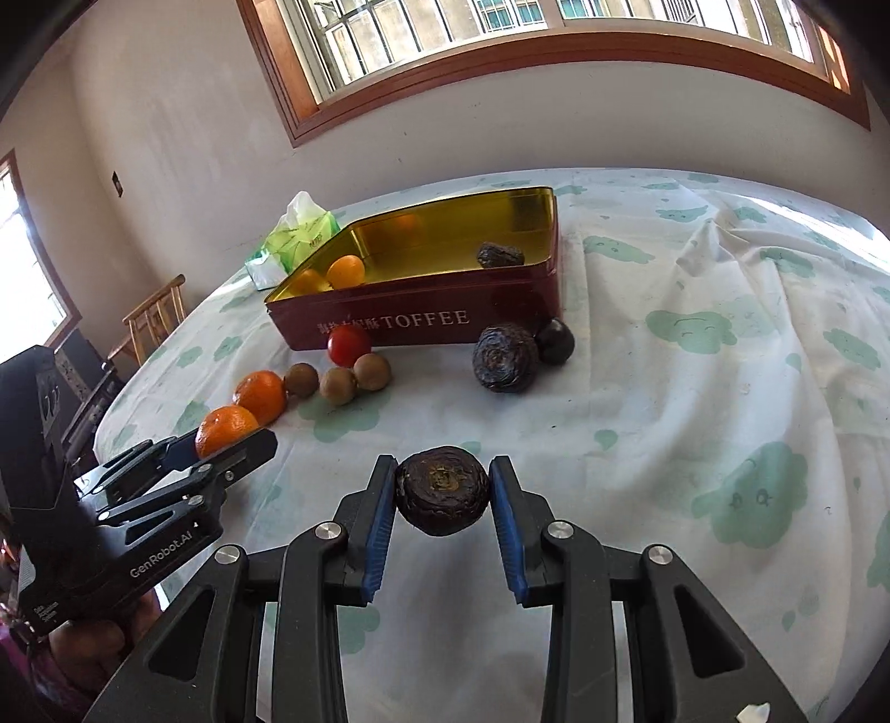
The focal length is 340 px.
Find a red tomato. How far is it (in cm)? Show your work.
Location: (347, 342)
Opposite edges: (330, 358), (364, 330)
Span in pixels = sqrt((364 - 330)^2 + (358 - 330)^2) = 44 px
True span: about 3.0 cm
Distance from the camera = focal length * true span / span in pixels = 340 * 3.0 / 44 = 23.2 cm
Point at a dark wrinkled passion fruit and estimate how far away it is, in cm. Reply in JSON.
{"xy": [493, 254], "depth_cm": 25.0}
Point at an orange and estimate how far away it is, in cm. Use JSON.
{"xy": [227, 425], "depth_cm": 16.4}
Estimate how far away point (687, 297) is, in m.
0.194
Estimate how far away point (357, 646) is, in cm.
10.5
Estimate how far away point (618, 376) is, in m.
0.166
